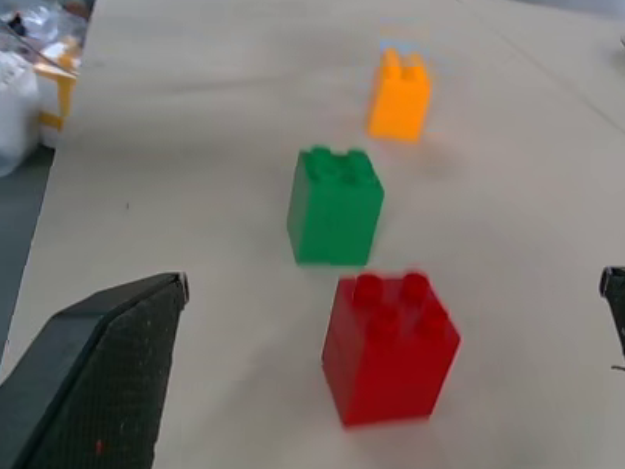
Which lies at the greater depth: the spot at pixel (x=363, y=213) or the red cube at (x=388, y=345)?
The spot at pixel (x=363, y=213).
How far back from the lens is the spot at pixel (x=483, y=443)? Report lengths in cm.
Approx. 19.5 cm.
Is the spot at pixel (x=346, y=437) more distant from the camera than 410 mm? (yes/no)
No.
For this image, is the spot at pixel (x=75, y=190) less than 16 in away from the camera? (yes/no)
Yes.
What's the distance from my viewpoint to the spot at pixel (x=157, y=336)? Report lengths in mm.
Approx. 91 mm.
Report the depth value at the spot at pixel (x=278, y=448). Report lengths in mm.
Approx. 185 mm.
